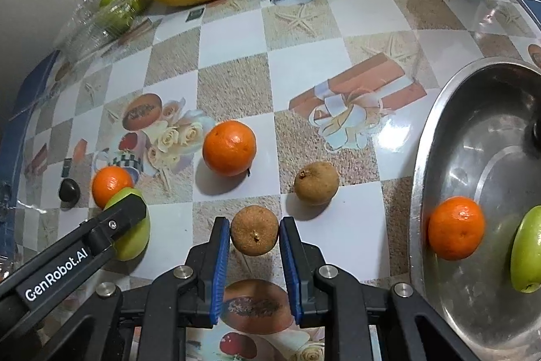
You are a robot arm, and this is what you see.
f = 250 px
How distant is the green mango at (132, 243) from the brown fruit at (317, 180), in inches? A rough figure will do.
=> It comes to 5 inches.
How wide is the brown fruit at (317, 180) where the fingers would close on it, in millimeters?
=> Somewhere near 26 millimeters.
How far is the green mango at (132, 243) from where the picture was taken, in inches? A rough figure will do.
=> Roughly 6 inches from the viewpoint.
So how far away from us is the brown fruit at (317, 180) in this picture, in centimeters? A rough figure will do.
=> 14 centimeters from the camera.
